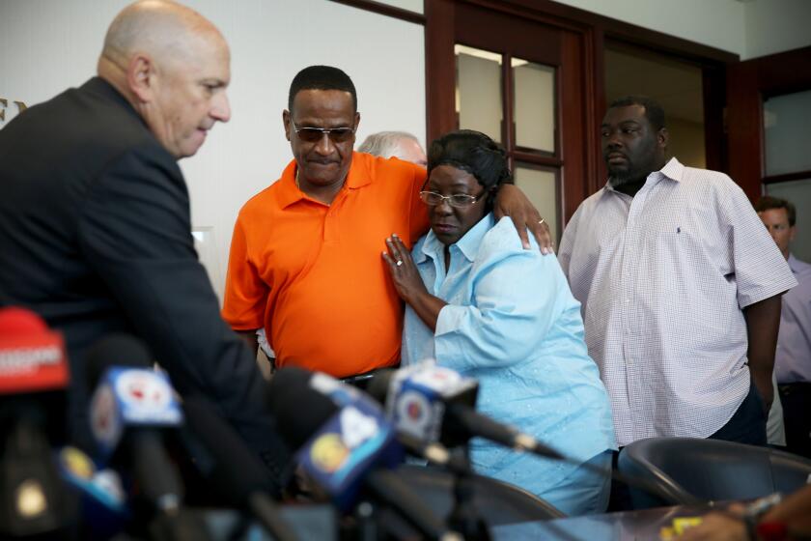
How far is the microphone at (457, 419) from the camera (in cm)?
96.5
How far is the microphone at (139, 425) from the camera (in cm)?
79.2
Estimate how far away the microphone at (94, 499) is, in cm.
82.2
